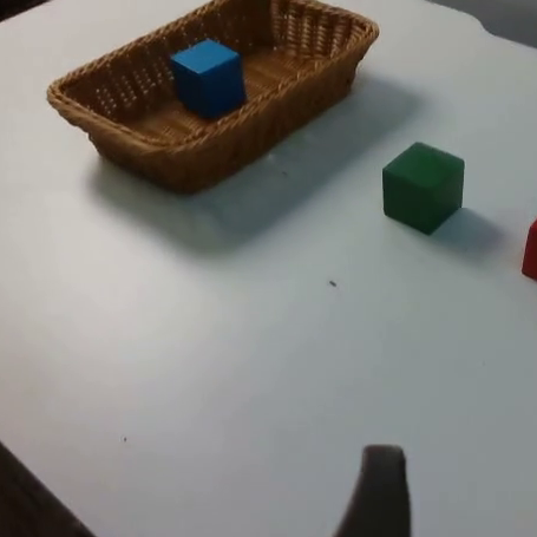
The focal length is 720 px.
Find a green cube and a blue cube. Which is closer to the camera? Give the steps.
Green cube: pixel (424, 184), depth ≈ 57.6 cm
Blue cube: pixel (209, 79), depth ≈ 69.6 cm
Compare the depths: 57.6 < 69.6
Closer: green cube
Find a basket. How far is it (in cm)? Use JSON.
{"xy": [192, 177], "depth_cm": 64.1}
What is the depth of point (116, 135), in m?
0.614
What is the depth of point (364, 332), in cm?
53.6
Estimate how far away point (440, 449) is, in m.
0.465
